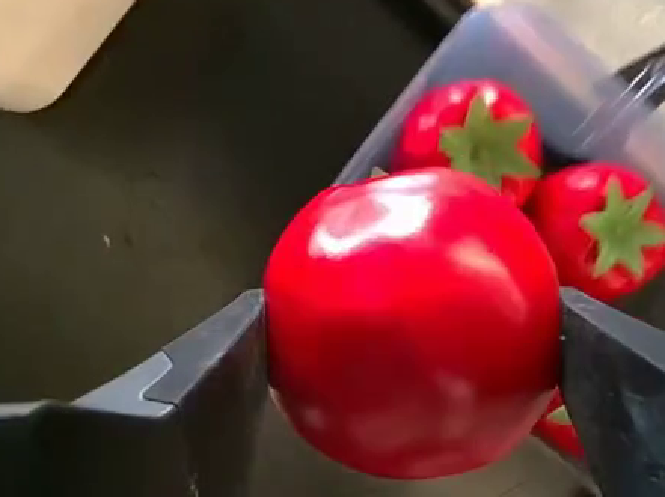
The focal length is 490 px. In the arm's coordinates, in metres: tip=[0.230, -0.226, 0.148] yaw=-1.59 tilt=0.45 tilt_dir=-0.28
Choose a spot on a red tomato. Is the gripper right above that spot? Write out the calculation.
Red tomato: pixel (410, 317)
Where the gripper would land: (423, 309)
Gap right in the image ≈ -0.007 m
Gap up in the image ≈ 0.001 m
Image right, in the arm's axes = (cos(yaw), sin(yaw)) = (cos(-1.59), sin(-1.59)) = (-0.019, -1.000)
Image up, in the arm's axes = (-sin(yaw), cos(yaw)) = (1.000, -0.019)
Move = gap right * image right + gap up * image up = -0.007 * (-0.019, -1.000) + 0.001 * (1.000, -0.019) = (0.001, 0.007) m
Goal = tip + move = (0.230, -0.226) + (0.001, 0.007) = (0.231, -0.219) m
Distance to move = sqrt(0.001^2 + 0.007^2) = 0.007 m
Lined up (within 0.02 m)? 0.007 < 0.02, so yes
